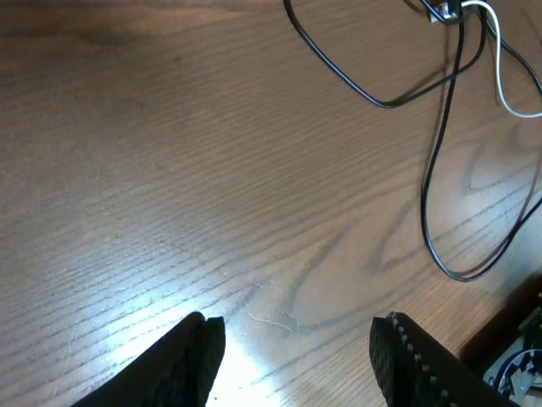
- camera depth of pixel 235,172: 26 cm.
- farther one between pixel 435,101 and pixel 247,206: Pixel 435,101.
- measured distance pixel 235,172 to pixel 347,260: 12 cm.
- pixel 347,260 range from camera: 31 cm.
